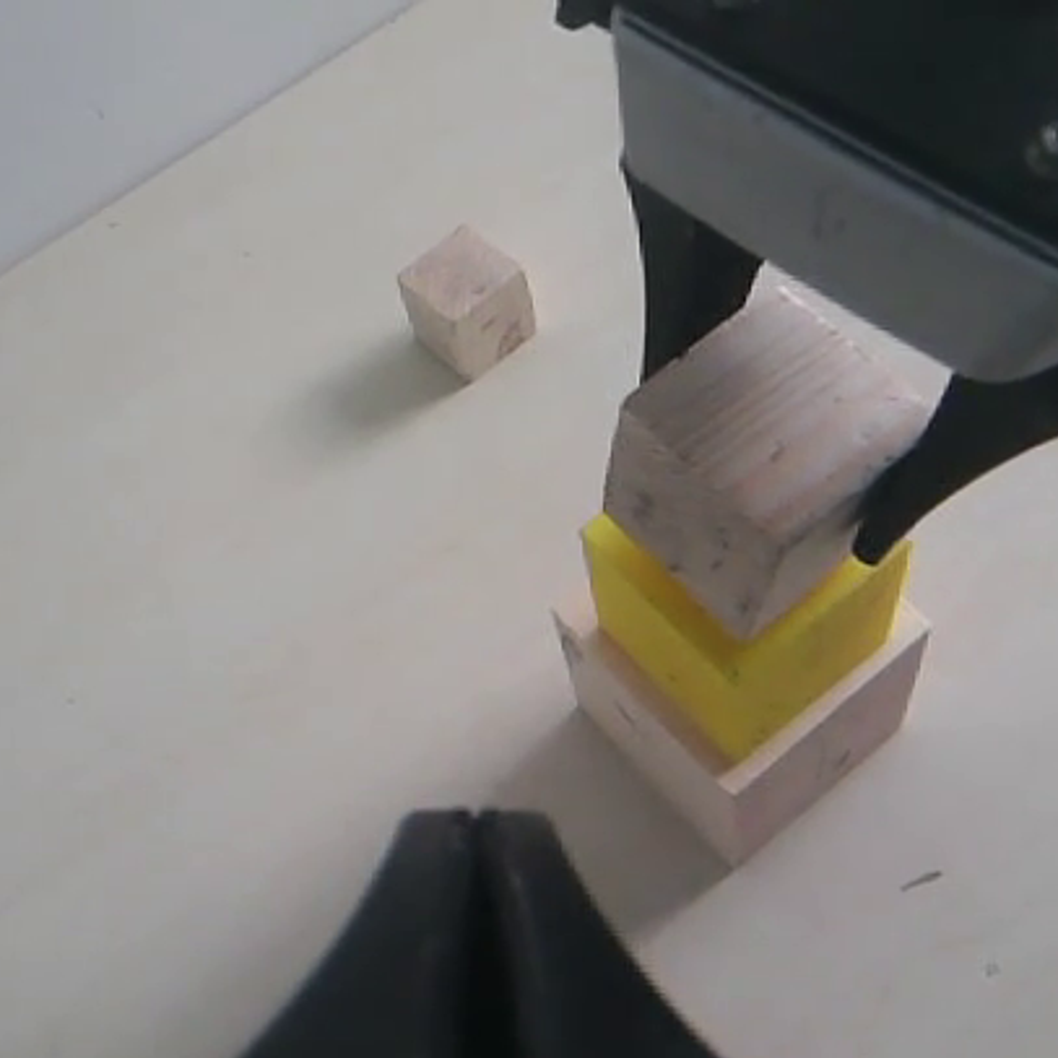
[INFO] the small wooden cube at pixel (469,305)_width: 5.3 centimetres
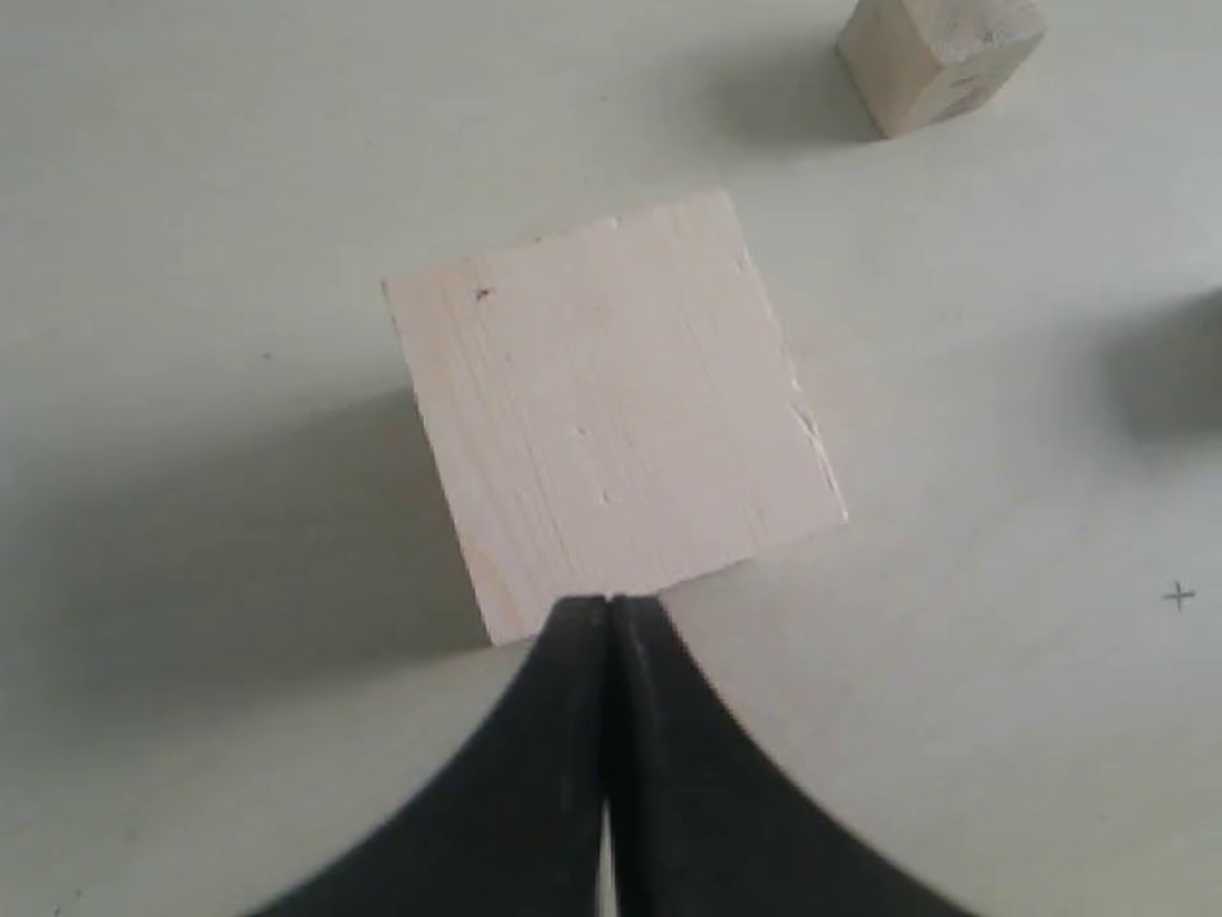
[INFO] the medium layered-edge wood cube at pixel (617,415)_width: 7.8 centimetres
